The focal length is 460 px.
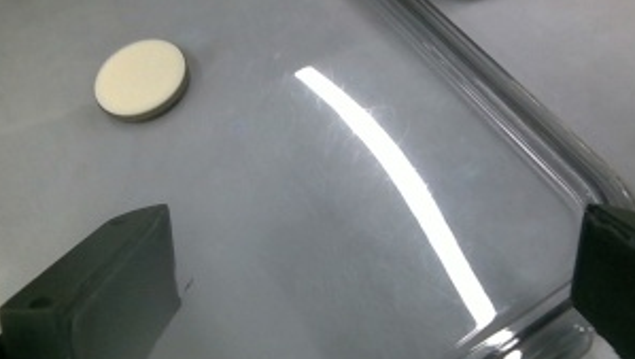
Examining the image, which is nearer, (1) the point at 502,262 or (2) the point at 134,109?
(1) the point at 502,262

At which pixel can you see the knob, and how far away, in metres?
(141,77), 0.172 metres

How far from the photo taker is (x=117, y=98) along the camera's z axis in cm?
16.9

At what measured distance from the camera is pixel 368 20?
0.172m

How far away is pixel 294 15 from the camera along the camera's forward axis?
180 millimetres

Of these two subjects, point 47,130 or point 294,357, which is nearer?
point 294,357

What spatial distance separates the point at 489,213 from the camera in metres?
0.129

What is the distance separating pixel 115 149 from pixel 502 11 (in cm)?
14.5

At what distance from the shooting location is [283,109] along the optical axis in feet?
0.524

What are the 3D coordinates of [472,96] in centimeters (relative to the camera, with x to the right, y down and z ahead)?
(5.0, -2.7, 14.9)

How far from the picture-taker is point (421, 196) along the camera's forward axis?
135 mm

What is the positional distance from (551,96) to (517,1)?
43mm

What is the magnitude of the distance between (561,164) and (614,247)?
0.064m

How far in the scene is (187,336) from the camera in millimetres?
128

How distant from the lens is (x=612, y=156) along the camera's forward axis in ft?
0.433

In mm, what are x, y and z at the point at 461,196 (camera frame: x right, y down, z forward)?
(42, 5, 133)

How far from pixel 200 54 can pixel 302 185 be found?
0.238 ft

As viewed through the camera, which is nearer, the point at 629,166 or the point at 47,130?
the point at 629,166
